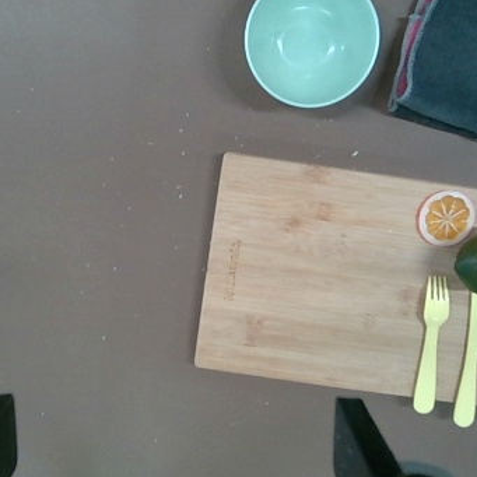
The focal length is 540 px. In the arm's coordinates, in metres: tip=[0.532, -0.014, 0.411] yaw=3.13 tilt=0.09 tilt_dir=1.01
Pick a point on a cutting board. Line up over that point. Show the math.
Cutting board: at (319, 266)
Spot straight below the gripper: (219, 197)
Offset right in the image ≈ 0.104 m
Offset up in the image ≈ -0.074 m
Image right, in the arm's axes = (cos(yaw), sin(yaw)) = (cos(3.13), sin(3.13)) = (-1.000, 0.012)
Image up, in the arm's axes = (-sin(yaw), cos(yaw)) = (-0.012, -1.000)
Move = offset right × image right + offset up × image up = 0.104 × (-1.000, 0.012) + (-0.074) × (-0.012, -1.000) = (-0.103, 0.075) m
New position = tip + move = (0.532, -0.014) + (-0.103, 0.075) = (0.429, 0.061) m
Length of the move = √((-0.103)² + 0.075²) = 0.127 m
Lined up already (within 0.02 m)? 0.127 ≥ 0.02, so no
